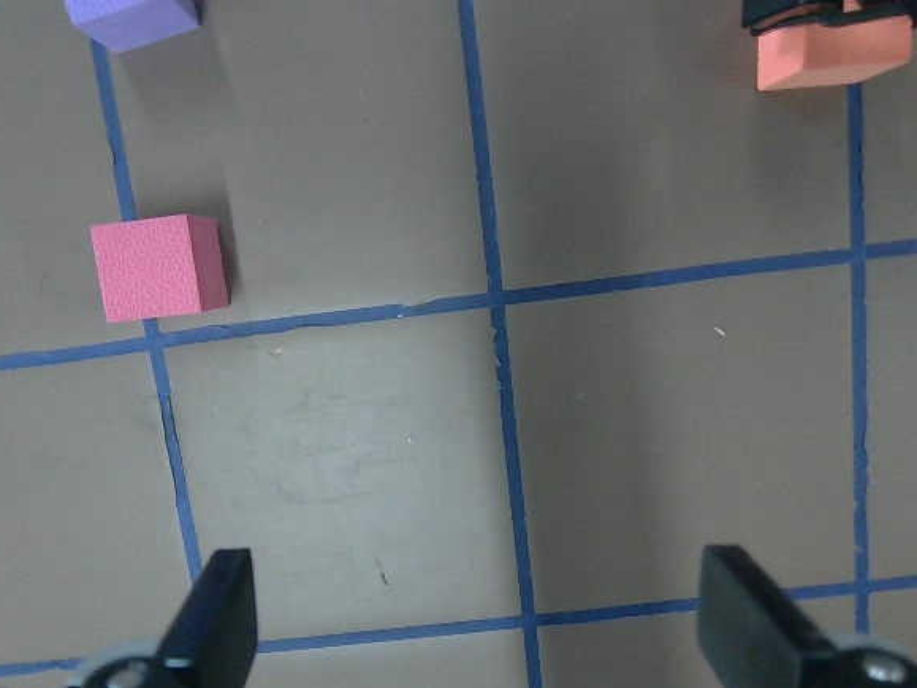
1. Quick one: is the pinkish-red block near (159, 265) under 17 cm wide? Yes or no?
Yes.
